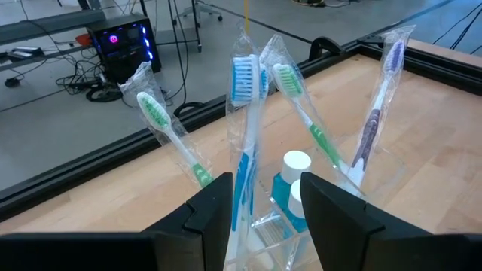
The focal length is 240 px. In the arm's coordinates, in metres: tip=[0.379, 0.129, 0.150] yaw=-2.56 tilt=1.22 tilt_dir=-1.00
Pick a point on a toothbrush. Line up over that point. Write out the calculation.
Toothbrush: at (156, 115)
Going straight down, the gripper lands: below the image
Offset right in the image ≈ -0.069 m
Offset up in the image ≈ 0.066 m
Image right, in the arm's axes = (cos(yaw), sin(yaw)) = (cos(-2.56), sin(-2.56)) = (-0.836, -0.549)
Image up, in the arm's axes = (-sin(yaw), cos(yaw)) = (0.549, -0.836)
Move = offset right × image right + offset up × image up = -0.069 × (-0.836, -0.549) + 0.066 × (0.549, -0.836) = (0.094, -0.017) m
New position = tip + move = (0.379, 0.129) + (0.094, -0.017) = (0.473, 0.112) m
Length of the move = √(0.094² + (-0.017)²) = 0.096 m
Lined up to begin with (within 0.02 m)? 0.096 ≥ 0.02, so no
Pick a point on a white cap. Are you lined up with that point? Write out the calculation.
White cap: at (297, 160)
Going straight down, the gripper lands: below the image
Offset right in the image ≈ 0.033 m
Offset up in the image ≈ 0.065 m
Image right, in the arm's axes = (cos(yaw), sin(yaw)) = (cos(-2.56), sin(-2.56)) = (-0.836, -0.549)
Image up, in the arm's axes = (-sin(yaw), cos(yaw)) = (0.549, -0.836)
Move = offset right × image right + offset up × image up = 0.033 × (-0.836, -0.549) + 0.065 × (0.549, -0.836) = (0.008, -0.072) m
New position = tip + move = (0.379, 0.129) + (0.008, -0.072) = (0.387, 0.057) m
Length of the move = √(0.008² + (-0.072)²) = 0.072 m
Lined up (within 0.02 m)? 0.072 ≥ 0.02, so no
